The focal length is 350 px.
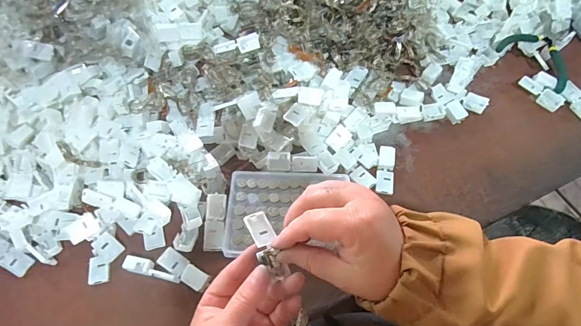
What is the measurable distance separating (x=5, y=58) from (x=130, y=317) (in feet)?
1.09

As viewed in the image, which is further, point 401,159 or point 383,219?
point 401,159

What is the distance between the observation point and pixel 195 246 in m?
0.37

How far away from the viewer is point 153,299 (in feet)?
1.12

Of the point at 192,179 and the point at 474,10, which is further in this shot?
the point at 474,10

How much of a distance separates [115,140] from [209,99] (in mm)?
119

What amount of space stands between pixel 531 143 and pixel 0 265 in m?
0.60

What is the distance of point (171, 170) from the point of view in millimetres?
374

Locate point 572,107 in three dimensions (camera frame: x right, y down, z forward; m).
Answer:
(0.357, -0.071, 0.446)

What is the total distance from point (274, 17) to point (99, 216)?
32.8cm

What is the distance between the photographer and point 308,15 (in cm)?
44.0

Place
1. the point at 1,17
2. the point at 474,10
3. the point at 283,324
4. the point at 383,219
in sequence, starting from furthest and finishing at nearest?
the point at 474,10 > the point at 1,17 > the point at 283,324 > the point at 383,219

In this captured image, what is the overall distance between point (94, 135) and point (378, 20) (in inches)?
14.74

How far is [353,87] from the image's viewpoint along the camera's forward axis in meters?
0.43

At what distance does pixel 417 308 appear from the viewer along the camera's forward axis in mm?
237

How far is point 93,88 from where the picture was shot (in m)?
0.43

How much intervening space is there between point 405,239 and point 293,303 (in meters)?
0.10

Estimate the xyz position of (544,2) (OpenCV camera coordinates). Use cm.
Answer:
(36.5, -23.2, 50.6)

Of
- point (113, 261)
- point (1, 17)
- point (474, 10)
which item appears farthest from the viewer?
point (474, 10)

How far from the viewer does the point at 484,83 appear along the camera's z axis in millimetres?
466

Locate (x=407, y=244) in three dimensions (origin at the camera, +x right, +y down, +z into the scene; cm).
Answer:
(8.1, 5.6, 24.3)

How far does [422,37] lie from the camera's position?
1.561 feet
